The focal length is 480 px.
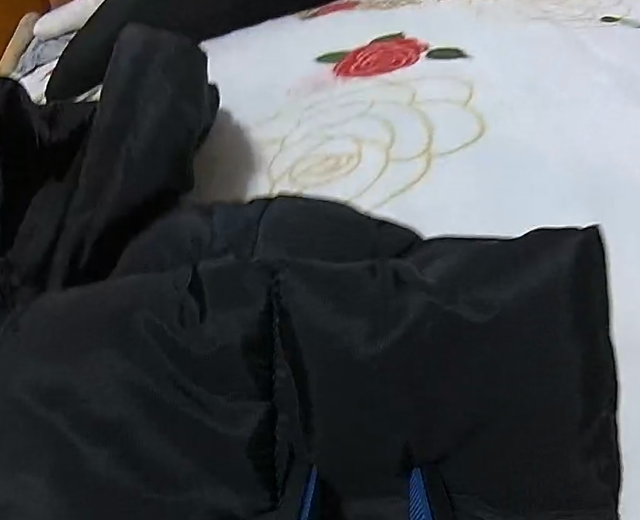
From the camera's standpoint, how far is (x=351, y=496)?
0.119 meters

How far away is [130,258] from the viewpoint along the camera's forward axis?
210 mm

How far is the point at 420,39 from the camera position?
425 mm

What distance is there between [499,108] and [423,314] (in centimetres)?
22.0

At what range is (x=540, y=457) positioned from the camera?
0.115 m

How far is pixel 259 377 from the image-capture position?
137 millimetres

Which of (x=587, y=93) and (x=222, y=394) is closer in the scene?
(x=222, y=394)

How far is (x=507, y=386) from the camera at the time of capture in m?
0.122

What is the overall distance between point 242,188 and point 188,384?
7.43 inches

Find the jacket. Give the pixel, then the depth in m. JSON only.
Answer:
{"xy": [117, 382], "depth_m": 0.139}

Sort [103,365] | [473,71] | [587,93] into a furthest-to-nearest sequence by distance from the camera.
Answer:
[473,71] → [587,93] → [103,365]

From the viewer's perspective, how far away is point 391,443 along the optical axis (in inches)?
4.75

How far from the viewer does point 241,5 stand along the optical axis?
2.024 ft

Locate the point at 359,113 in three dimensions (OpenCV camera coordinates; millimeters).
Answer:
(27, -107, 335)

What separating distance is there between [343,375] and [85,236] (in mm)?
153

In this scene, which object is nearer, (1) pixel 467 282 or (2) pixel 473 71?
(1) pixel 467 282

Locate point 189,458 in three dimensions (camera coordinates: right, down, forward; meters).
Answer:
(-0.039, 0.055, 0.124)

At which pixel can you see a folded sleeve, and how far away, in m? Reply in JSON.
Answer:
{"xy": [449, 344], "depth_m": 0.128}

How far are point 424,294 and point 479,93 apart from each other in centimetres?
23.4
